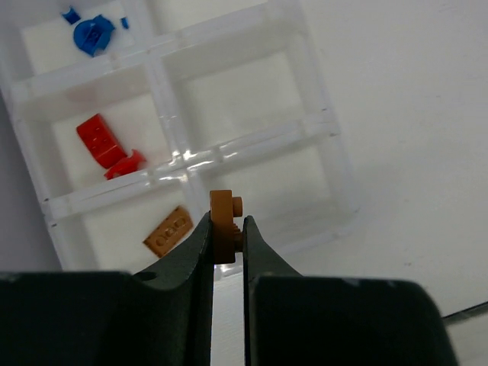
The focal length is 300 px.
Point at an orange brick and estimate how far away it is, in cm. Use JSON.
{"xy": [223, 216], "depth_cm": 13.4}
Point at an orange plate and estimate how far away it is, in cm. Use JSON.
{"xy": [170, 231], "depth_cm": 36.7}
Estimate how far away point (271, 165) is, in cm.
38.0
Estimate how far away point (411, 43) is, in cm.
38.3
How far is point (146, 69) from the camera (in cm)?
29.6
